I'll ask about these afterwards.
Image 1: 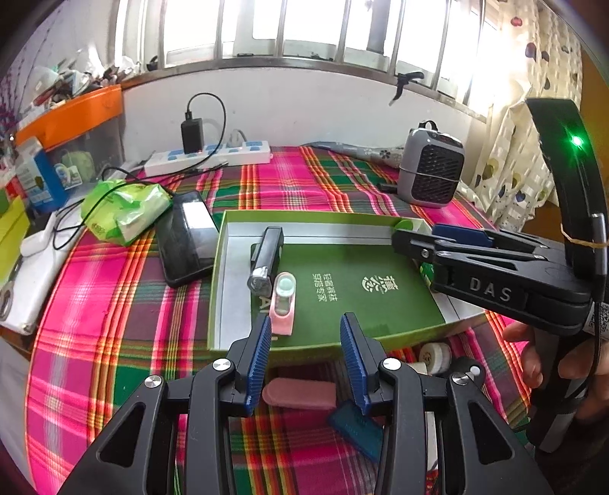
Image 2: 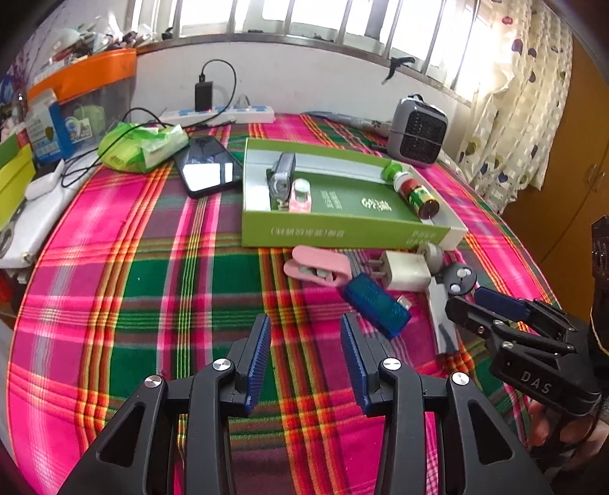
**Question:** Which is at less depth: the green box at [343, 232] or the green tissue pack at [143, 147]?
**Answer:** The green box.

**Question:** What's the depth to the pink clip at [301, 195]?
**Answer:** Approx. 20.4cm.

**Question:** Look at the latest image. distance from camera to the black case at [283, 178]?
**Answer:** Approx. 20.7cm.

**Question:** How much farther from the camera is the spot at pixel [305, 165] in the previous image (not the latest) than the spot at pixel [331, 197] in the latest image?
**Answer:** 17.9cm.

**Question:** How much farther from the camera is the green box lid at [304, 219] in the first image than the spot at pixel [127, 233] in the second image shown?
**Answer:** 6.7cm.

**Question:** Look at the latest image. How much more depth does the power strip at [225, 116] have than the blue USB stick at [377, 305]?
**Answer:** Approx. 23.2cm.

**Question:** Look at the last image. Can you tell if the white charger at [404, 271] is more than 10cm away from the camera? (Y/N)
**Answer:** Y.

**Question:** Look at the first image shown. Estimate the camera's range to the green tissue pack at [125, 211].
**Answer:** Approx. 20.9cm.

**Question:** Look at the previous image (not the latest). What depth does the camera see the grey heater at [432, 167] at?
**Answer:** Approx. 30.3cm.

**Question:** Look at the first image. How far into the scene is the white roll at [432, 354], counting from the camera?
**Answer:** Approx. 15.3cm.

